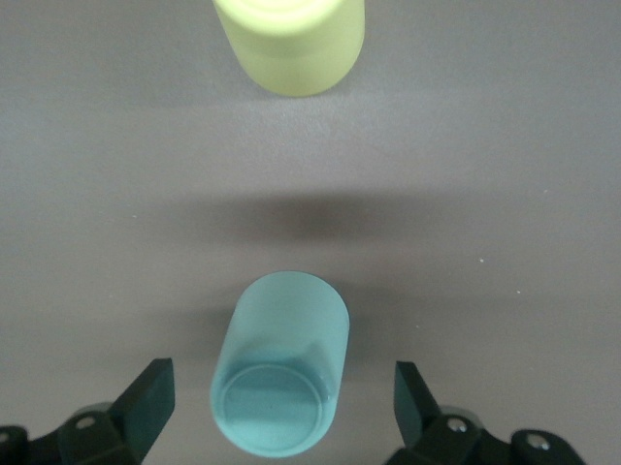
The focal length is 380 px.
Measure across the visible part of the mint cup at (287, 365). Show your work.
True size: about 5.9 cm
Edges: (221, 349), (342, 379)
Size in pixels = sqrt((342 - 221)^2 + (379 - 349)^2) = 125 px
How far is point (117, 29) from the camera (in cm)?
21.1
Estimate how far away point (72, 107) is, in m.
0.220
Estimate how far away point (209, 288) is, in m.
0.240
